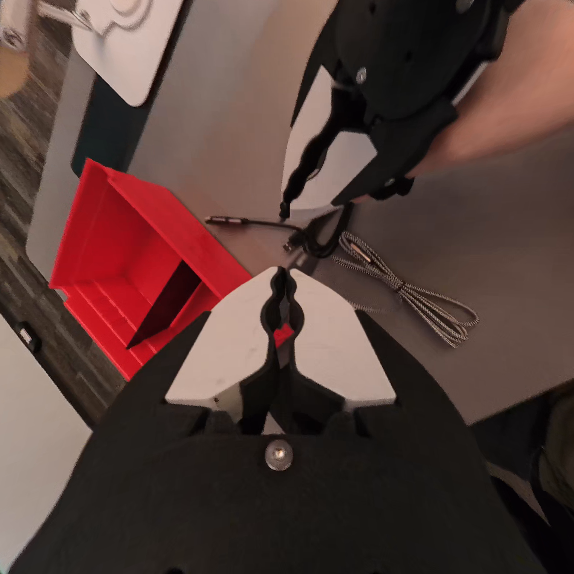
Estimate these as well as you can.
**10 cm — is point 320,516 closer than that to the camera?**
Yes.

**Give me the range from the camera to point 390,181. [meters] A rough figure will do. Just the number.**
0.13

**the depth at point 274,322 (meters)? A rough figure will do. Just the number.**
0.11

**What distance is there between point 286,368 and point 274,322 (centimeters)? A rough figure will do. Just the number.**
26

